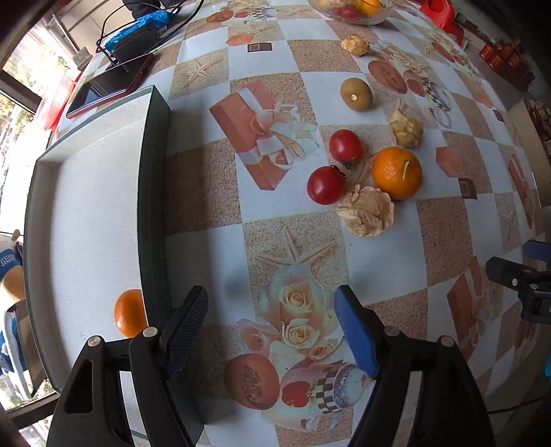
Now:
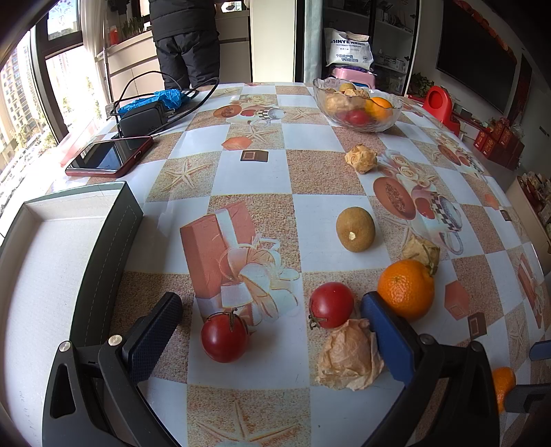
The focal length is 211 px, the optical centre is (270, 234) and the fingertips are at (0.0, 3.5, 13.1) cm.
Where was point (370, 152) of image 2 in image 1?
[363, 40]
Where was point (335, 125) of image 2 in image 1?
[329, 19]
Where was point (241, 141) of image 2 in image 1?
[243, 38]
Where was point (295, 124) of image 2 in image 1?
[290, 19]
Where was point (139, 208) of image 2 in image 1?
[167, 105]
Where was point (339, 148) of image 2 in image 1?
[334, 37]
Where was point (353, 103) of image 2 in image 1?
[344, 1]
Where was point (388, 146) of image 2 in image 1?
[381, 37]
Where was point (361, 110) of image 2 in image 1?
[352, 7]
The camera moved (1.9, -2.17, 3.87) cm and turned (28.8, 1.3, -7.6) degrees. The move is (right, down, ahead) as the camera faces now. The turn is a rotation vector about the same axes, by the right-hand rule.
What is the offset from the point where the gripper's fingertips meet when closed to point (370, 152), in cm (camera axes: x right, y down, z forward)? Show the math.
Match in image 1: (363, 40)
Lens distortion: too large to triangulate
Depth by eye ≈ 16.2 cm
Right of the camera ≈ 8.8 cm
Down from the camera ≈ -7.2 cm
From the fingertips = (right, down, depth) - fingertips = (8.8, -7.2, 16.2) - (0.0, 3.5, 13.1) = (8.8, -10.7, 3.1) cm
Between the fingers? no
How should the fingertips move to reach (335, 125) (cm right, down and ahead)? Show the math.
Match in image 1: (329, 19)
Lens distortion: too large to triangulate
Depth by eye ≈ 23.8 cm
Right of the camera ≈ 8.5 cm
Down from the camera ≈ -14.1 cm
From the fingertips = (right, down, depth) - fingertips = (8.5, -14.1, 23.8) - (0.0, 3.5, 13.1) = (8.5, -17.6, 10.7) cm
Between the fingers? no
